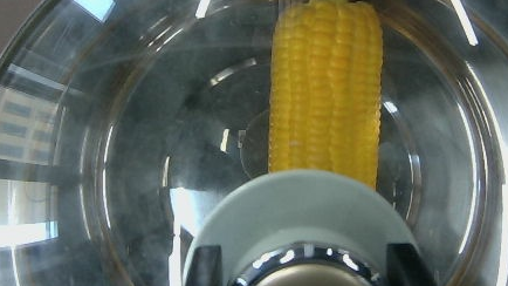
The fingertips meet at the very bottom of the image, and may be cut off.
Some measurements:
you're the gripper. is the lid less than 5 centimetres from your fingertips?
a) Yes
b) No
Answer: b) No
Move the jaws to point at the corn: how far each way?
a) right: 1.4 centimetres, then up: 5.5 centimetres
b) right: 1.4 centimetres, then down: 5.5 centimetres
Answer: a) right: 1.4 centimetres, then up: 5.5 centimetres
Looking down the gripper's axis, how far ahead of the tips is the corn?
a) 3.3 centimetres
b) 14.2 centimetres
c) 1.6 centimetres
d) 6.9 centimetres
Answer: d) 6.9 centimetres
